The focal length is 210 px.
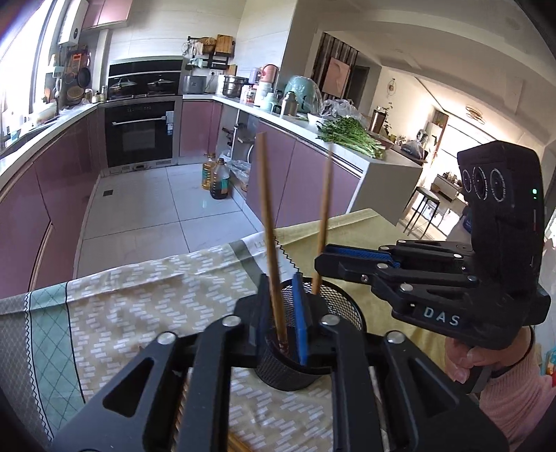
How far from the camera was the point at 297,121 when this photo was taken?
1.031 meters

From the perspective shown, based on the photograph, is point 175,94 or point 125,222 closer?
point 125,222

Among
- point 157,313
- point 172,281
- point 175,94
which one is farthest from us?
point 175,94

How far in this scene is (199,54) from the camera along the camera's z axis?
70.38 inches

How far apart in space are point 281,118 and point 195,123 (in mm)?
1385

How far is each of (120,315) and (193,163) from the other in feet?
7.567

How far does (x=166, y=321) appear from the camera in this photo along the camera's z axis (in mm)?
203

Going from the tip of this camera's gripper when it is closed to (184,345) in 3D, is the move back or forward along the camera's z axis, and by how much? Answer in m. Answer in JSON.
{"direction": "back", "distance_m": 0.067}

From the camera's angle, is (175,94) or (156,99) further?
(175,94)

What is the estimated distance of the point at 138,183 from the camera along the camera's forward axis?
168.3 cm

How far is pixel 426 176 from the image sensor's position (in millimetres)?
4712

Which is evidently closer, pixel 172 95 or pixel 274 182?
pixel 274 182

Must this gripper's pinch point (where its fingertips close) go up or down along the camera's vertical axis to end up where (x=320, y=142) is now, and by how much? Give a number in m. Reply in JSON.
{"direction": "up", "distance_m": 0.371}

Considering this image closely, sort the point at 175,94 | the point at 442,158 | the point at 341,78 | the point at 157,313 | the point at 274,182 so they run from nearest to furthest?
the point at 157,313 → the point at 274,182 → the point at 175,94 → the point at 341,78 → the point at 442,158

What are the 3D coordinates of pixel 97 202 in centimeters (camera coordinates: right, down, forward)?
(-156.7, -19.5, 133.9)

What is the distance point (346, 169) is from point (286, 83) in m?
1.252

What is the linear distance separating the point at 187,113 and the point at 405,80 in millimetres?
4862

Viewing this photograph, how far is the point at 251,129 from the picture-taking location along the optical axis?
57.36 inches

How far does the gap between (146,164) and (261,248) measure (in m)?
2.195

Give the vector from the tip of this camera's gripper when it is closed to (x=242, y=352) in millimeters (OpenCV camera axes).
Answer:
(-13, 9, -68)

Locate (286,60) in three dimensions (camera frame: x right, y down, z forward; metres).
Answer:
(0.058, -1.335, 1.361)

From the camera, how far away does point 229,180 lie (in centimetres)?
177.5

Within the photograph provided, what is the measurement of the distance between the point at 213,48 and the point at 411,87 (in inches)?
187.64

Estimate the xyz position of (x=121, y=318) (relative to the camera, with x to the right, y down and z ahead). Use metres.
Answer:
(-0.185, 0.109, 0.182)

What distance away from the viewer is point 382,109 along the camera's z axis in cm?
380.8

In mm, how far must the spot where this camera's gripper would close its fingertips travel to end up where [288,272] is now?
184

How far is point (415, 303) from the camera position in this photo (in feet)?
0.288
